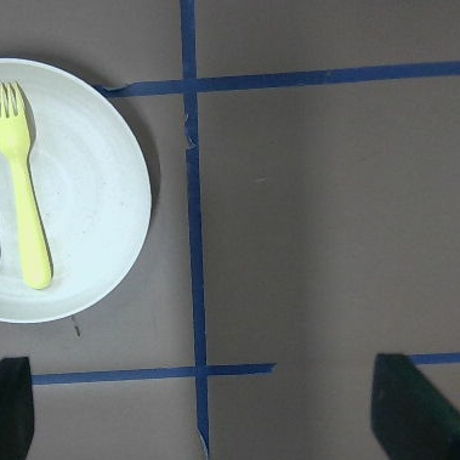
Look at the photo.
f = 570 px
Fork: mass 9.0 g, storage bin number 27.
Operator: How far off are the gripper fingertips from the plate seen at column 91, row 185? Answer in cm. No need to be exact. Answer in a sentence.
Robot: Right now, the plate seen at column 91, row 185 is 29 cm from the gripper tips.
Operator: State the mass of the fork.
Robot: The fork has a mass of 9.0 g.
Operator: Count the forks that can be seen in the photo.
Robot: There is one fork.
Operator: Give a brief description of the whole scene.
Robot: A white plate holding a pale yellow fork sits at the left on a grayish-brown surface. Strips of blue tape cross the surface, and most of the area on the right is empty. Dark gripper fingers show at the lower left and lower right edges.
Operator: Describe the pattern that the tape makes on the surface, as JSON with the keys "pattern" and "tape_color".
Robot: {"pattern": "grid of crossing lines", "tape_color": "blue"}
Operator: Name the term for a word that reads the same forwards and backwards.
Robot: A word that reads the same forwards and backwards is called a palindrome.
